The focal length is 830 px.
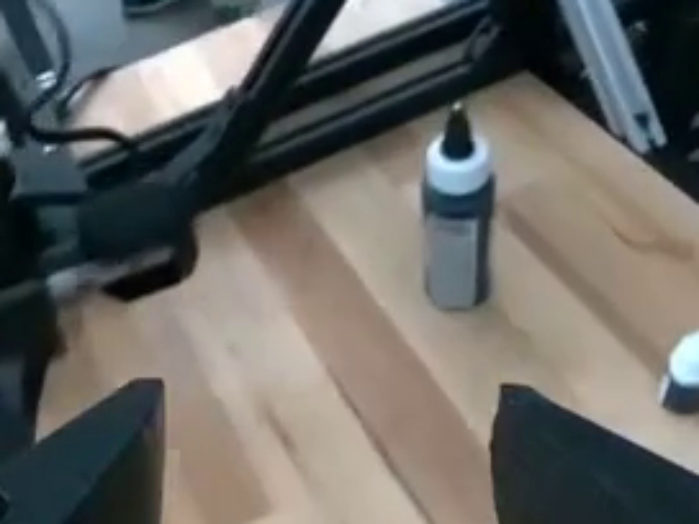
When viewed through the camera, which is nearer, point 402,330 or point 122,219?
point 122,219

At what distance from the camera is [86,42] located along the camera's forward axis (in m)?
2.17

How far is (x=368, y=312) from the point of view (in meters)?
0.46

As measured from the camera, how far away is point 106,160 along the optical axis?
1.750 feet

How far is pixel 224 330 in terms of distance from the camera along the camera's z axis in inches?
18.04

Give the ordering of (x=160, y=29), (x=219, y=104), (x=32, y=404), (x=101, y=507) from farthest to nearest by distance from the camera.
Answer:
(x=160, y=29) > (x=219, y=104) > (x=32, y=404) > (x=101, y=507)

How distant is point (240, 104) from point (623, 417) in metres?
0.27

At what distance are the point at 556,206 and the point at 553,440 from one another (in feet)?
1.38

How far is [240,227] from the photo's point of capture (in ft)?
1.68

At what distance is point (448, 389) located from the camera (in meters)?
0.42

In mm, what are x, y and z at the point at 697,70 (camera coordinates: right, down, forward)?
(256, -141, 645)

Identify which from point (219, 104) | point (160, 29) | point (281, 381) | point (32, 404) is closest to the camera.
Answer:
point (32, 404)

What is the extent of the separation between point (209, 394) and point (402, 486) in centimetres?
11.2

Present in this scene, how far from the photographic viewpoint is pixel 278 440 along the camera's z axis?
1.336 feet

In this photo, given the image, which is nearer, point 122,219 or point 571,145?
point 122,219

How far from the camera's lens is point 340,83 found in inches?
22.74

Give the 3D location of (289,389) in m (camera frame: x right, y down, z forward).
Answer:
(-0.032, 0.066, 0.427)

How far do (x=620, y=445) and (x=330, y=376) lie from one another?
0.34 metres

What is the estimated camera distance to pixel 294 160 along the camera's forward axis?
537mm

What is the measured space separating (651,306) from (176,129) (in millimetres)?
311

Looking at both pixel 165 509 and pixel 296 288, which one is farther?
pixel 296 288

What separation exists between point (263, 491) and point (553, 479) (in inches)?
12.49

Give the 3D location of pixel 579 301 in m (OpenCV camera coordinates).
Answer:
(0.119, 0.021, 0.447)
